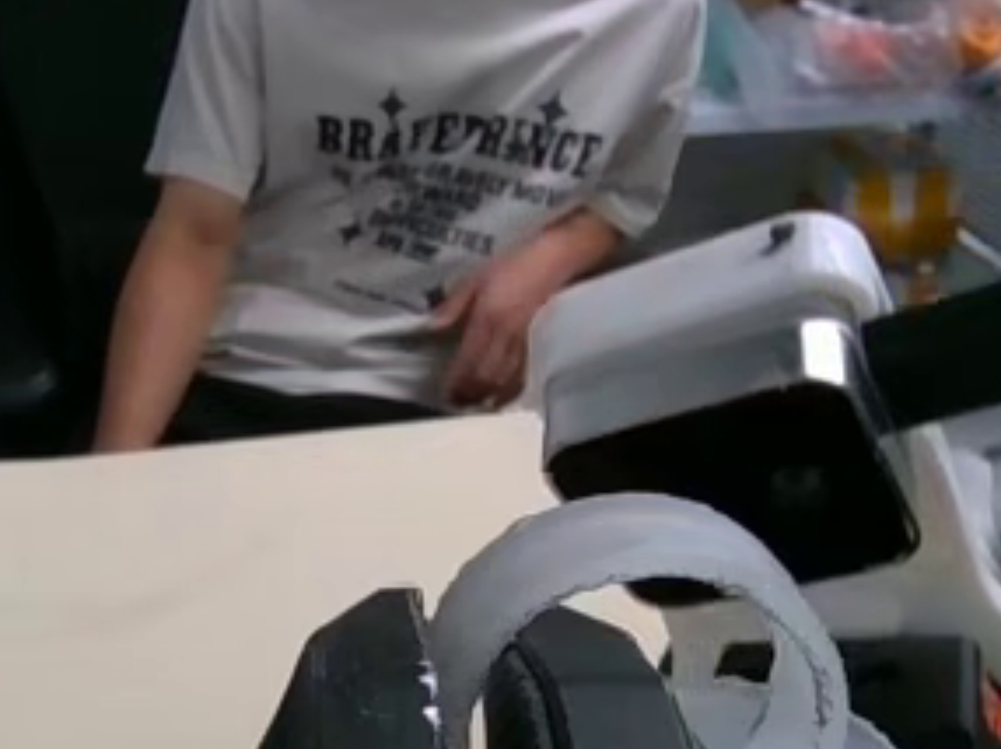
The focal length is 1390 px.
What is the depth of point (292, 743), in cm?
7.8
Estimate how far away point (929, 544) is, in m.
0.198
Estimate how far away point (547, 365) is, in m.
0.214
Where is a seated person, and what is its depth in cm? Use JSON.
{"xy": [411, 71], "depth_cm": 109.1}
